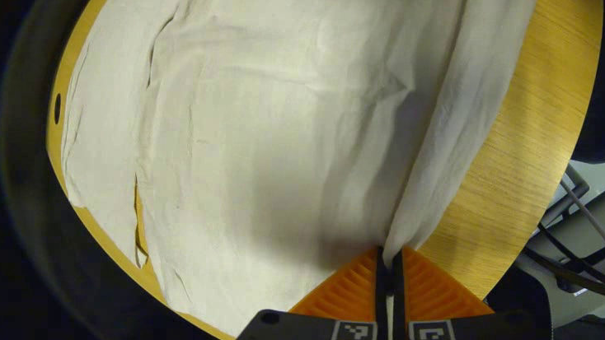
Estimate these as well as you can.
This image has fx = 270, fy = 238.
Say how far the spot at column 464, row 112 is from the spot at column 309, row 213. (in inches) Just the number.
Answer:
4.1
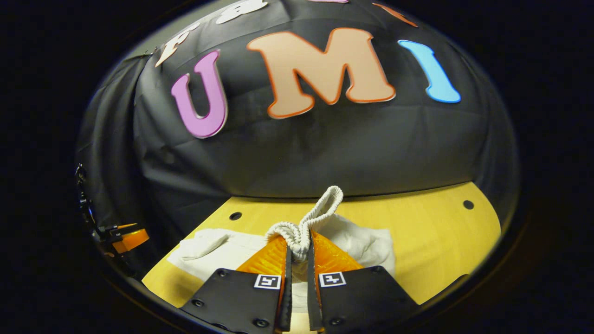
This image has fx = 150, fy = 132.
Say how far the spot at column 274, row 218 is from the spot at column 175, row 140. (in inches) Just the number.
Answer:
23.1
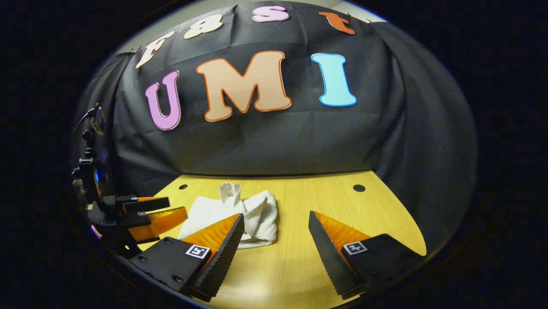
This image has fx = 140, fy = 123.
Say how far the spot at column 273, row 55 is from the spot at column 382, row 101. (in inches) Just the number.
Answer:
20.9
